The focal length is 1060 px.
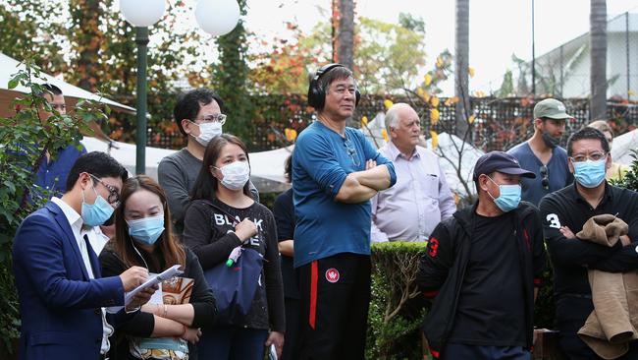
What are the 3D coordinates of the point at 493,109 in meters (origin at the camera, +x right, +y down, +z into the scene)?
(3.63, -1.46, 22.14)

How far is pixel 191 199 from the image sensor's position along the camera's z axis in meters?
7.05

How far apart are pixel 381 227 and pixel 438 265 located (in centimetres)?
188

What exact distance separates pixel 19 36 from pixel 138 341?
1827cm

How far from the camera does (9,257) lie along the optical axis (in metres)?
6.70

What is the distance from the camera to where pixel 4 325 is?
22.0ft

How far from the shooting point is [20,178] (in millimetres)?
6812

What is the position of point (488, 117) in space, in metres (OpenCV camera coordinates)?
(3.51, -1.29, 22.02)

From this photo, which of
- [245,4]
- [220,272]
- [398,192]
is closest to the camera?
[220,272]

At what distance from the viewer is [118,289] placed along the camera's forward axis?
5414mm

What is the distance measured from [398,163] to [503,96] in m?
13.2

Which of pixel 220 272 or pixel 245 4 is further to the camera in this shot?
pixel 245 4

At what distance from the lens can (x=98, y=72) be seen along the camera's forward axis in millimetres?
22703

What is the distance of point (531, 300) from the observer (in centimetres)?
707

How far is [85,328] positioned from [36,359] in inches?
11.8

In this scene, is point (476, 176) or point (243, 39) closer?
point (476, 176)

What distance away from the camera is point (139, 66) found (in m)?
10.6

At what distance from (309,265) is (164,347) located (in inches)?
56.4

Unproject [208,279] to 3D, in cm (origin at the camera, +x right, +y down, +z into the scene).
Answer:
(-69, 62, 664)

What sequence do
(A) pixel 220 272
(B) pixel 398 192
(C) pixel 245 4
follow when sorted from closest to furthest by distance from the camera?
(A) pixel 220 272 → (B) pixel 398 192 → (C) pixel 245 4

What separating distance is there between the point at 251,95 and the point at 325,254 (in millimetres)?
15362

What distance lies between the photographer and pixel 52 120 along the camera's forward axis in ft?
22.8

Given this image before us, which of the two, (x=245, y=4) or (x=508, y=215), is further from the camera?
(x=245, y=4)
